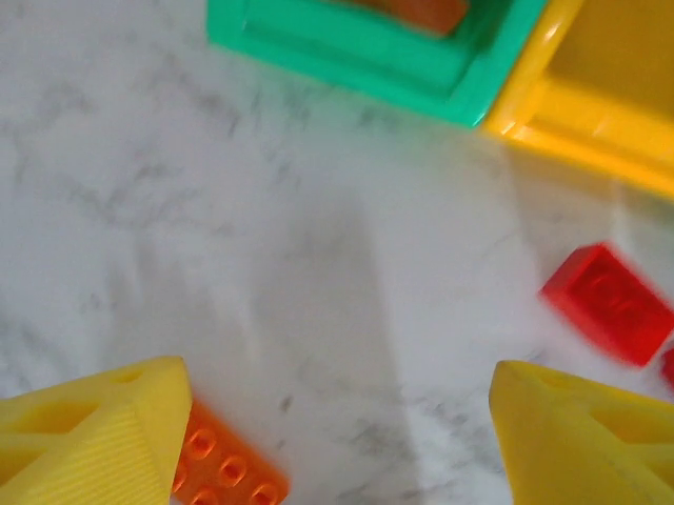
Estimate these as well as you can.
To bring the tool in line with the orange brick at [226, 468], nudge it left.
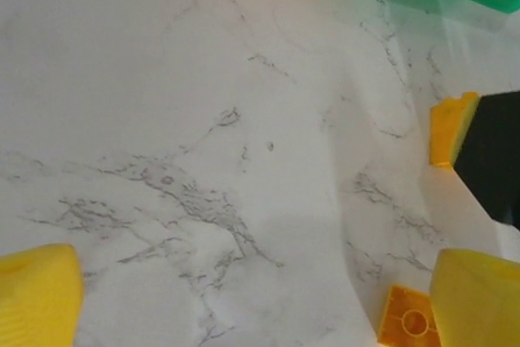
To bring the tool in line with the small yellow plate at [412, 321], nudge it right.
